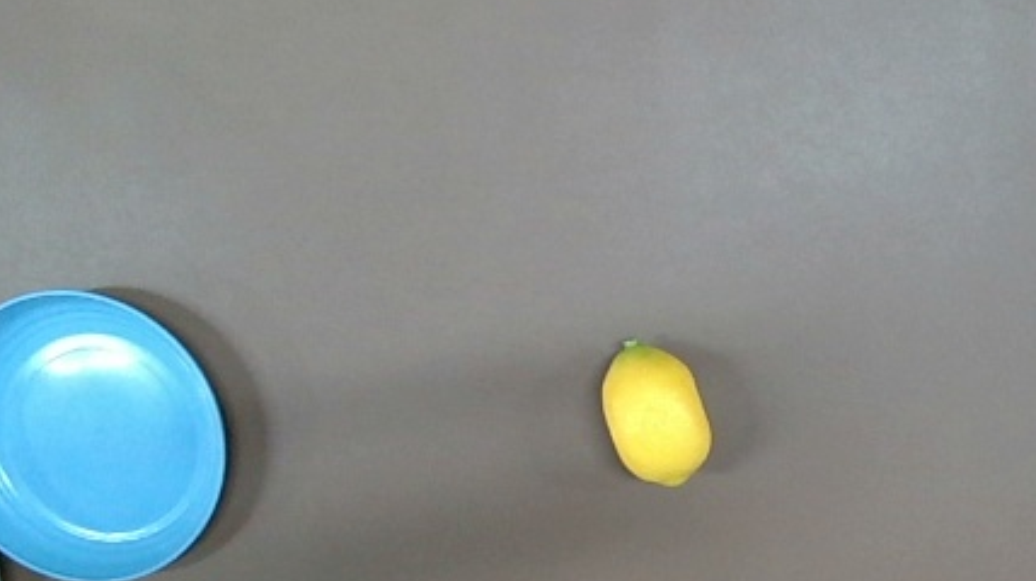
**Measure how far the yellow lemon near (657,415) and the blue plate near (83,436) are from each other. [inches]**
15.3 in

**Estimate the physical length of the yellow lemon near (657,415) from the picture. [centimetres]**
9.2 cm

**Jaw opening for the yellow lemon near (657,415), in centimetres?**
5.9 cm

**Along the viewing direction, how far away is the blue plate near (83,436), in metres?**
0.618 m

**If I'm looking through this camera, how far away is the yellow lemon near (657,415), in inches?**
21.4 in

